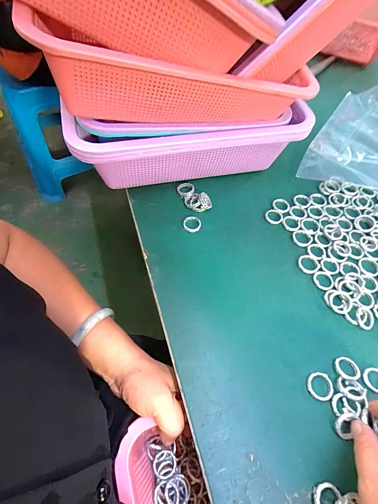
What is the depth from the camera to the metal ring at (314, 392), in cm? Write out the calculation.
Edges: (320, 372), (320, 401)
Real size parallel to the image plane ≈ 2.8 cm
Apparent size = 401 - 372 = 29 px
Focal length ≈ 260 px
Distance from the camera = focal length · real size / apparent size = 260 · 2.8 / 29 = 25.1 cm
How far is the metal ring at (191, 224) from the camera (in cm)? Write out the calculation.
Edges: (182, 224), (201, 224)
Real size parallel to the image plane ≈ 2.4 cm
Apparent size = 201 - 182 = 19 px
Distance from the camera = focal length · real size / apparent size = 260 · 2.4 / 19 = 32.8 cm
